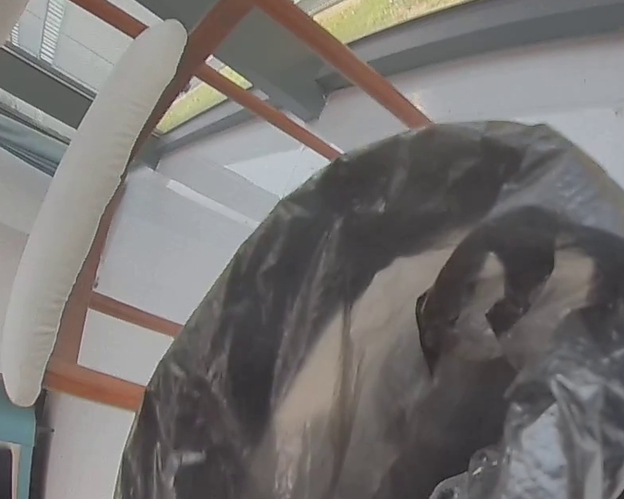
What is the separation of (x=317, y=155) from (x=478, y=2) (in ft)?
1.54

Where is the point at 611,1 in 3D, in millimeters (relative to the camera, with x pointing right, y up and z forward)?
(384, 370, 428)

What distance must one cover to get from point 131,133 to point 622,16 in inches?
24.40

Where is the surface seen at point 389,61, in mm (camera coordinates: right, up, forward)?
(136, 385, 812)

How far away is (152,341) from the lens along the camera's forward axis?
4.457 ft

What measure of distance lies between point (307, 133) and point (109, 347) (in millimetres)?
1436

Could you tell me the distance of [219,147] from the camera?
1.53 metres

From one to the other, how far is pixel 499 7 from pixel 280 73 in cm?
52.2

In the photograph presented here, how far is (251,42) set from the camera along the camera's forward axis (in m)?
0.91

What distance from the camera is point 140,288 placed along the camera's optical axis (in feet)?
5.47

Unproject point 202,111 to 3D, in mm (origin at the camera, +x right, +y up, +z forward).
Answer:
(-456, 536, 1707)

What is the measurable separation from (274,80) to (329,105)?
5.65 inches

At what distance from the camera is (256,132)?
1306 mm

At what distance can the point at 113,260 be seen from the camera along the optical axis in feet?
7.38

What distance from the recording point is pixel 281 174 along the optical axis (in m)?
1.06

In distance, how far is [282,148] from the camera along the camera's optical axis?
1.11 m

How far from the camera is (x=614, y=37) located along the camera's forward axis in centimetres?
46.0
